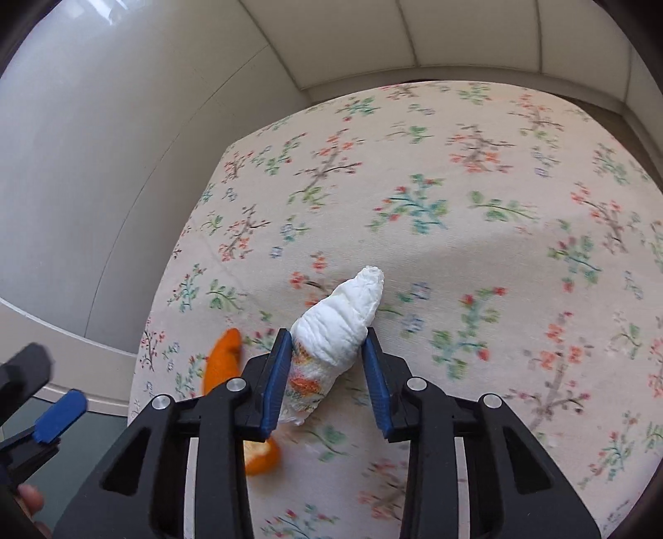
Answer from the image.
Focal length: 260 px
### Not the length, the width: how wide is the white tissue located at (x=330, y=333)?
0.033 m

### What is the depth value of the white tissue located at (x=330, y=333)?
0.109 m

